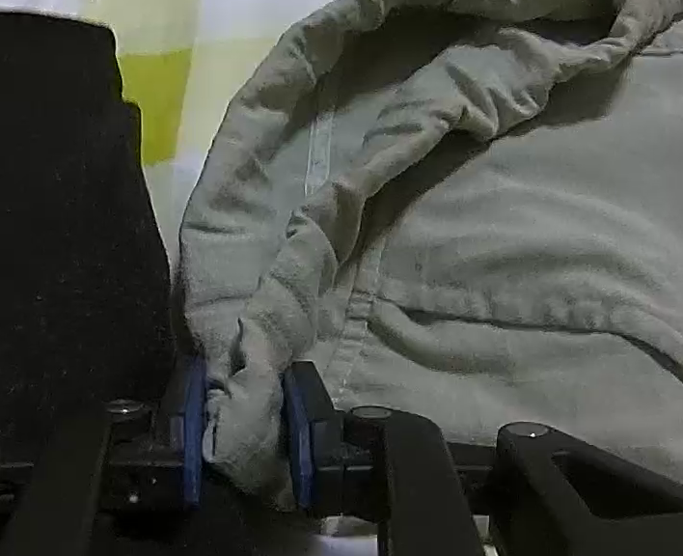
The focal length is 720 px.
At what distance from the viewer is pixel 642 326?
0.175 metres

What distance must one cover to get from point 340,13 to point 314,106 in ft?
0.090

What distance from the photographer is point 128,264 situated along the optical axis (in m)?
0.169

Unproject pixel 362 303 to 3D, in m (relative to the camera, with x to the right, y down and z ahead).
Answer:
(0.005, 0.007, 0.185)

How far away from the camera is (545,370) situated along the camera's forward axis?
174 mm

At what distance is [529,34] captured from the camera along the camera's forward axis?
0.208m

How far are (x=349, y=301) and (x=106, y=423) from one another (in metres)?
0.094

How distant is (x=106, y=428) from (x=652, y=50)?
0.227 m

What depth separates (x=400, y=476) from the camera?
0.088 m

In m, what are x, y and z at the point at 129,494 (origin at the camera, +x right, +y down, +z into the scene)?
(-0.029, 0.031, 0.096)

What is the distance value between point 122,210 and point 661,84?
183 mm

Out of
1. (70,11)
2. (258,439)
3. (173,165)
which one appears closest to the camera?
(258,439)

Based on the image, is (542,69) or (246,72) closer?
(542,69)

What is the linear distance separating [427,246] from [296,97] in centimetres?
5.4

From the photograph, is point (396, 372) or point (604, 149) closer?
point (396, 372)

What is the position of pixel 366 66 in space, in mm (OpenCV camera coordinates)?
(8, -62, 207)

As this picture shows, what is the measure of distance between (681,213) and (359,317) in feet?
0.346

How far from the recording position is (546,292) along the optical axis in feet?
0.595

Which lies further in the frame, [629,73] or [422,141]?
[629,73]

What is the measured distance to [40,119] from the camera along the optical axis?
0.608 ft

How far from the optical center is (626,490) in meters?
0.086

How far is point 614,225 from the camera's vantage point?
19.5 centimetres

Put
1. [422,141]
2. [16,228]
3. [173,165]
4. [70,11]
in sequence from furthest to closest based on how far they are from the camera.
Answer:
[70,11], [173,165], [422,141], [16,228]
